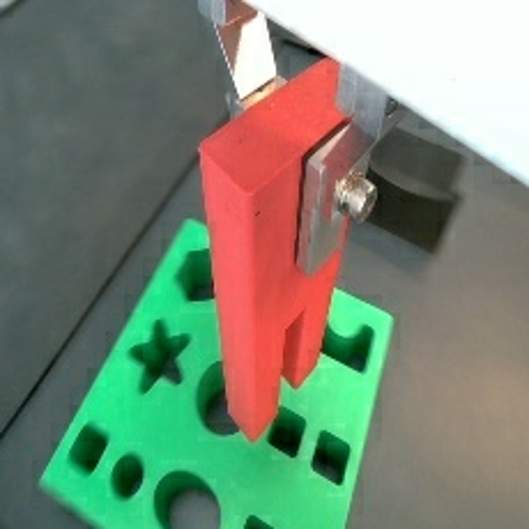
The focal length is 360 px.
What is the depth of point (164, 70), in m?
0.473
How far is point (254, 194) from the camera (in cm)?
10.8
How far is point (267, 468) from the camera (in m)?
0.289
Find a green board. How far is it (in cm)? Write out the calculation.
Pixel: (152, 428)
Edge pixels: (105, 366), (352, 483)
Apparent size = sqrt((352 - 105)^2 + (483 - 366)^2) = 273 px
True size ≈ 22.7 cm
Distance = focal length * true size / apparent size = 360 * 22.7 / 273 = 29.9 cm
